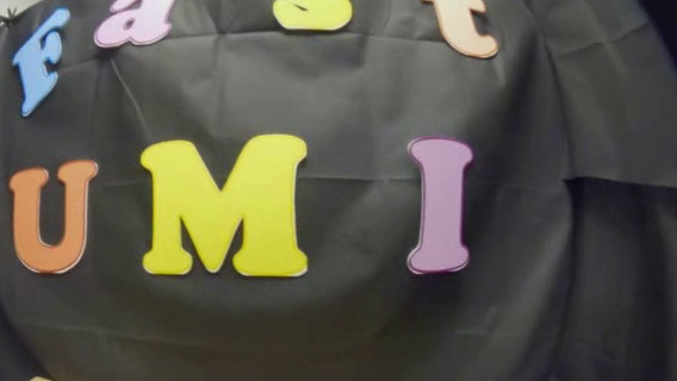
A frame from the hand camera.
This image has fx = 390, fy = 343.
1. Measure pixel (212,37) to pixel (72,64), straight line. Give it in centimeters. A rough figure will do.
Measured in 3D, the distance from pixel (212,37) to pixel (72,64) is 44 cm.
2. Tell me how far into the scene pixel (117,35) sits, measured from the camera. Give it in centimeters. A rough figure will do.
In camera coordinates, pixel (117,35) has a depth of 83 cm.
3. please estimate depth for pixel (72,64)
Give it in centimeters. A rough figure will do.
The distance from the camera to pixel (72,64) comes out to 84 cm.
4. Let me check the distance from pixel (522,88) to pixel (279,233). Give it in centimeters. A rough figure will do.
The 3D distance between pixel (522,88) and pixel (279,233) comes to 78 cm.
